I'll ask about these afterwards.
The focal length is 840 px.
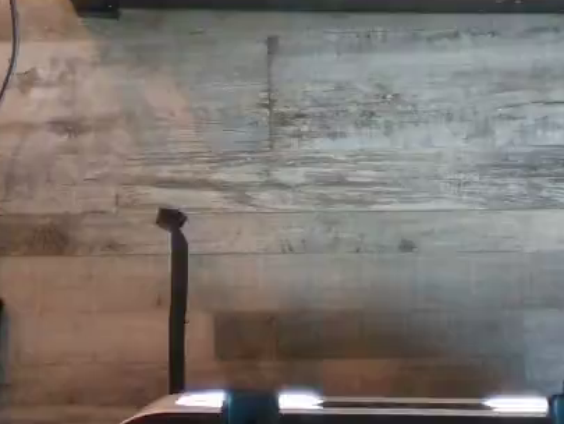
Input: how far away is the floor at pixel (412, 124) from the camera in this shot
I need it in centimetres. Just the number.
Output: 96
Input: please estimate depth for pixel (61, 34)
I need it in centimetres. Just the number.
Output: 100
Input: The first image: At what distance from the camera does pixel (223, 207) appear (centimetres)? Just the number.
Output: 97
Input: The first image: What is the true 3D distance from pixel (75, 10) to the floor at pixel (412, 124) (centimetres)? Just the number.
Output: 41
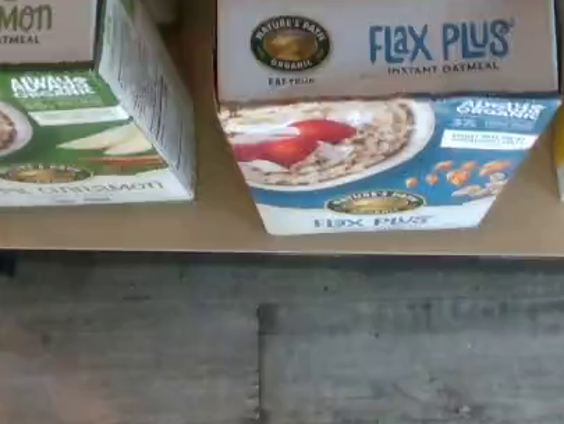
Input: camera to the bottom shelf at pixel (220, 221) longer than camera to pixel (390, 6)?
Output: yes
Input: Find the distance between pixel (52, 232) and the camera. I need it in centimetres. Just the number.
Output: 51
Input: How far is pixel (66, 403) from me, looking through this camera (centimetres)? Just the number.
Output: 57
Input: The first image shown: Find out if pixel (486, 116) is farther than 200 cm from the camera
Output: no
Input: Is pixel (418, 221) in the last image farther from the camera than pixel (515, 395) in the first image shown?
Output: no
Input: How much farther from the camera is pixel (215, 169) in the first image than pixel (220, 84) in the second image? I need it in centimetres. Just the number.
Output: 67
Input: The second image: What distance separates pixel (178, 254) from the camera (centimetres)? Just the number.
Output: 58
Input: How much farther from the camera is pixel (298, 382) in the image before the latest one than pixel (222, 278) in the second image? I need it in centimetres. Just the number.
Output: 37
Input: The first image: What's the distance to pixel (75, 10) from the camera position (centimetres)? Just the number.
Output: 100
